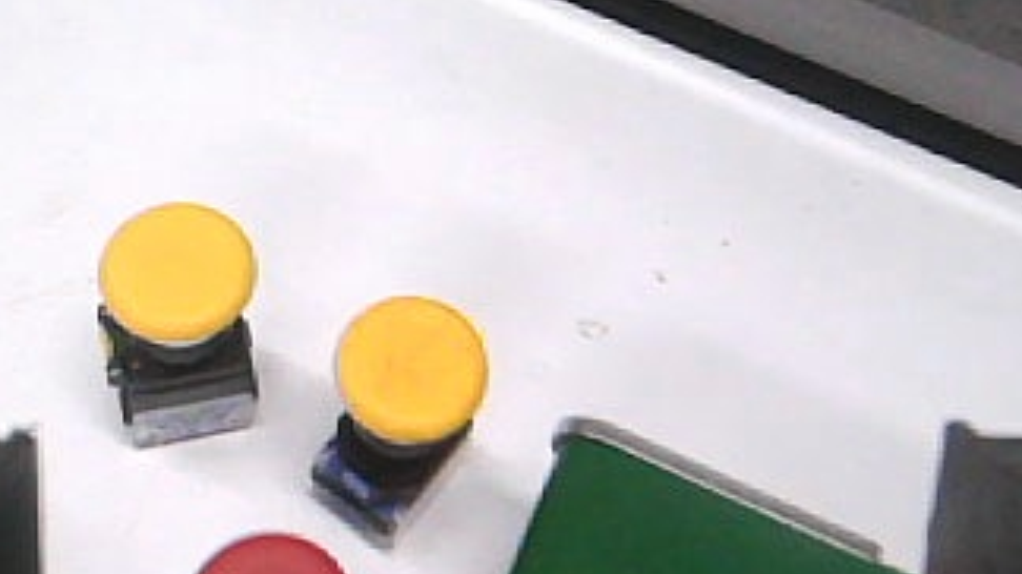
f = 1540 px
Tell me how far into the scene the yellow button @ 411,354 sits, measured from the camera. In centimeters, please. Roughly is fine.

38 cm

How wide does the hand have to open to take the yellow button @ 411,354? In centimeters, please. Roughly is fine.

4 cm

